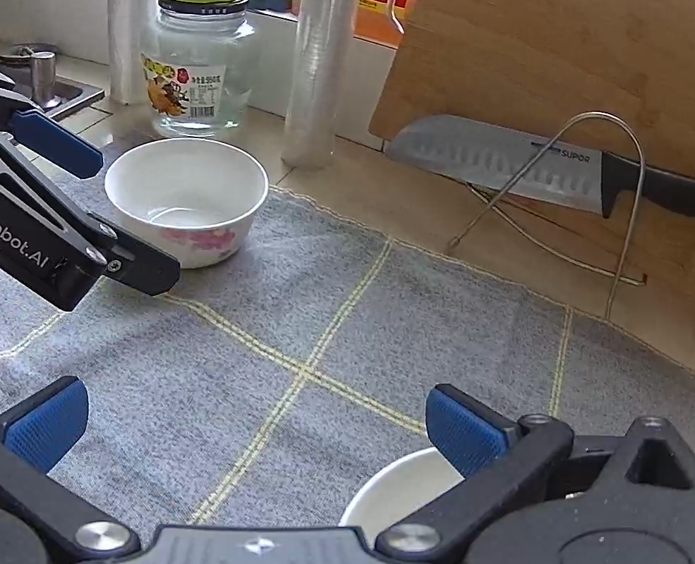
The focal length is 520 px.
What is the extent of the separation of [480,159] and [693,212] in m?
0.177

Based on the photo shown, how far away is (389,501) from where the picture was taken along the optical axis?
0.185 m

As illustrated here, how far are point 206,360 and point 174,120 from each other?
10.60 inches

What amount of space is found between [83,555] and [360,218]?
393mm

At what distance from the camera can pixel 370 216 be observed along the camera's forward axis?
1.424ft

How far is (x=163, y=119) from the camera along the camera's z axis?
0.461 meters

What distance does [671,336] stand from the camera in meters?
0.403

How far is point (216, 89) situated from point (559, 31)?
0.299m

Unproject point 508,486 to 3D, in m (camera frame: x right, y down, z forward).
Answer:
(0.024, 0.029, 0.069)

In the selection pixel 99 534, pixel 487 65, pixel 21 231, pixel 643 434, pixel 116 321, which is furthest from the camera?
pixel 487 65

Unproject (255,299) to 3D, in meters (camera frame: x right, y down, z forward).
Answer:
(-0.059, 0.012, 0.333)

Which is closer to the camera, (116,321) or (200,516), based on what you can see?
(200,516)

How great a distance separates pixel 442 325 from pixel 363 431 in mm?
106

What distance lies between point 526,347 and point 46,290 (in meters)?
0.315

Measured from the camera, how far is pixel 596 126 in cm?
35.1

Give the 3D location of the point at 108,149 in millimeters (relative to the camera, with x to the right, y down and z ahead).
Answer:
(-217, -122, 436)

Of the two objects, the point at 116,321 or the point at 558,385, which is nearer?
the point at 116,321

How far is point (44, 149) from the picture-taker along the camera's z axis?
21.4cm

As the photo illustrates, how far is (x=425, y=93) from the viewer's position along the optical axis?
0.400 metres

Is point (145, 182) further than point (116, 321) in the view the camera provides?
Yes

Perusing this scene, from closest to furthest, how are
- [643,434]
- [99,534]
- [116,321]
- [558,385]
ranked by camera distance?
[99,534], [643,434], [116,321], [558,385]

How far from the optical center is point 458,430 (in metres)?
0.114

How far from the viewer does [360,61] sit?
18.64 inches
